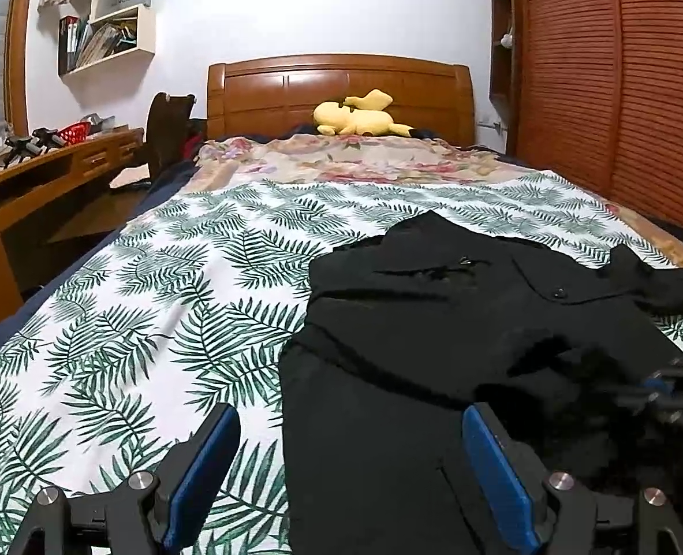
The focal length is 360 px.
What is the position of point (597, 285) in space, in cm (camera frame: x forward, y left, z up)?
(40.7, -35.4, 0.0)

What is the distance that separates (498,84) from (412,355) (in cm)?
193.7

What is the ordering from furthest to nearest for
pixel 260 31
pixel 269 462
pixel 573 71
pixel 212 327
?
pixel 260 31, pixel 573 71, pixel 212 327, pixel 269 462

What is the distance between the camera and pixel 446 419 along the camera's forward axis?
0.220m

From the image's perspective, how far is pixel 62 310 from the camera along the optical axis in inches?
14.32

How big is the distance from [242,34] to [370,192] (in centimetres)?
136.0

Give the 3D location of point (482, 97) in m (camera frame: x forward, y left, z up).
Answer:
(1.715, -0.767, 1.025)

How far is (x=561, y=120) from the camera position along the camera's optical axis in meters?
1.125

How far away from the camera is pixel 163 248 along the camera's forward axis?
0.530 metres

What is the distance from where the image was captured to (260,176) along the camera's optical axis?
3.360ft

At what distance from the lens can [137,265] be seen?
0.477 m

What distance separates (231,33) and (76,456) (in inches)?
74.96

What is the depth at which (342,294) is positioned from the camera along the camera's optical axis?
0.347m

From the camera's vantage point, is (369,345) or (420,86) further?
(420,86)

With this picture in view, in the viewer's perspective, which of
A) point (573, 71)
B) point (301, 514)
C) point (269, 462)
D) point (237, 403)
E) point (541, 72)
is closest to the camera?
point (301, 514)

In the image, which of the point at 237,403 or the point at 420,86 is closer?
the point at 237,403

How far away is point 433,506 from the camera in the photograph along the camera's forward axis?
162 millimetres

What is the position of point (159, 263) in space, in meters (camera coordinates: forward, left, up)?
(0.474, 0.262, 0.026)

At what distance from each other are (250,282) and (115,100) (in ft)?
6.017

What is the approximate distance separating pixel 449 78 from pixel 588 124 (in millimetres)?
876

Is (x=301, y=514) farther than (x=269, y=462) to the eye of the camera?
No

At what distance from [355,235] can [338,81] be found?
1.359 m

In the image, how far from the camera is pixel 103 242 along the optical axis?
0.645 metres
